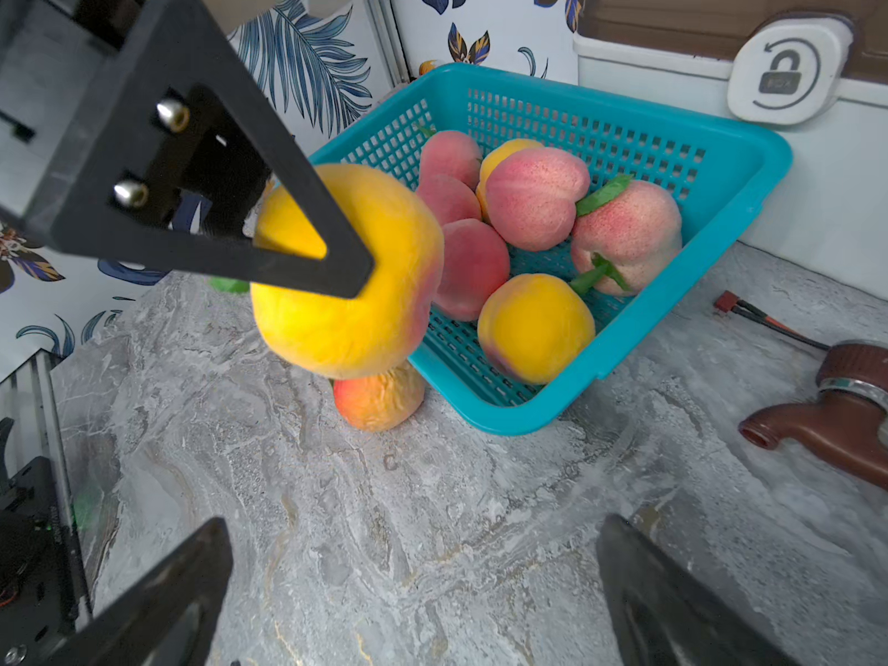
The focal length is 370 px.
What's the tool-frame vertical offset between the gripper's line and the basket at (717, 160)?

Up: 69 mm.

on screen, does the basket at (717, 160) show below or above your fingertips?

Above.

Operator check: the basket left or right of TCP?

Right.

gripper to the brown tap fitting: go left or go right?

Right.

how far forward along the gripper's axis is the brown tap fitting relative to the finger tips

110 mm.

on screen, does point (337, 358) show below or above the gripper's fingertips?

Above.

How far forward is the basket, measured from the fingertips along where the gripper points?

217 mm.

